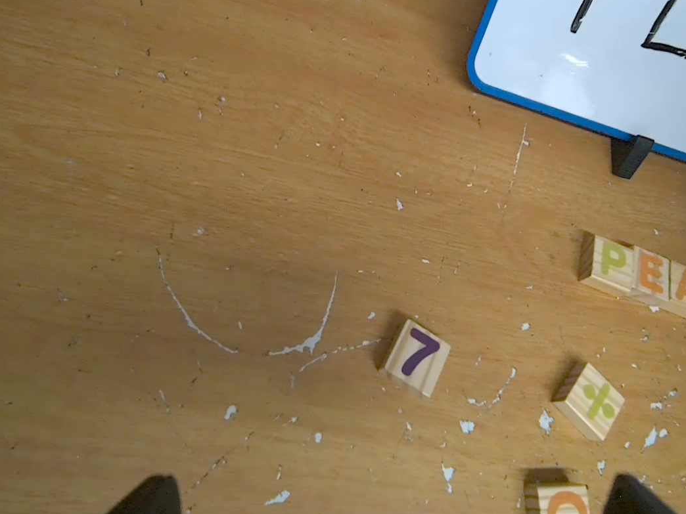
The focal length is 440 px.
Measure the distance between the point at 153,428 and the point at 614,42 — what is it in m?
0.34

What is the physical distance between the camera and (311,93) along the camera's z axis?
29.5cm

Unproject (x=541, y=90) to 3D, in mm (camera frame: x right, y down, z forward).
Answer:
(141, -110, 299)

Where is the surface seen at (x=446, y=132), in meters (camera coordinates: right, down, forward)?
(0.074, -0.082, 0.305)

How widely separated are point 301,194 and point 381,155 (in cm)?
6.0

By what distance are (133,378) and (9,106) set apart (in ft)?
0.53

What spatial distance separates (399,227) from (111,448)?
0.609 ft

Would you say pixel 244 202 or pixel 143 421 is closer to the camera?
pixel 143 421

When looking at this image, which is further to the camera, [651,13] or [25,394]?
[651,13]

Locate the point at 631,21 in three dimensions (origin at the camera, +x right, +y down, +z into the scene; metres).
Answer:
(0.184, -0.140, 0.264)

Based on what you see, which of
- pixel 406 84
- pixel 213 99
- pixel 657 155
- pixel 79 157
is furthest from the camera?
pixel 657 155

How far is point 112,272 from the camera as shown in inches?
9.45

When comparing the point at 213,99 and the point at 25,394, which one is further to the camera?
the point at 213,99

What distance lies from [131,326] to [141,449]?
0.06 meters

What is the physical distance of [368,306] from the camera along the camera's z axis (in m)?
0.26

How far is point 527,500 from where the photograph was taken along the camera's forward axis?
23.8 centimetres

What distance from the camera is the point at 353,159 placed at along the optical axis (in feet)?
0.94

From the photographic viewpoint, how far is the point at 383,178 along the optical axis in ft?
0.94

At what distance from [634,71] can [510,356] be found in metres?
0.20

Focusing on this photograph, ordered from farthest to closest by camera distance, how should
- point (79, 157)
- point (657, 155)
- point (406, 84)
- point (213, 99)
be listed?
point (657, 155)
point (406, 84)
point (213, 99)
point (79, 157)

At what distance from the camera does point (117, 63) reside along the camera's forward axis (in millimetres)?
278

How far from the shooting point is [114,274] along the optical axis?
0.788 ft

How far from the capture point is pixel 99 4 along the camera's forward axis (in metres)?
0.29
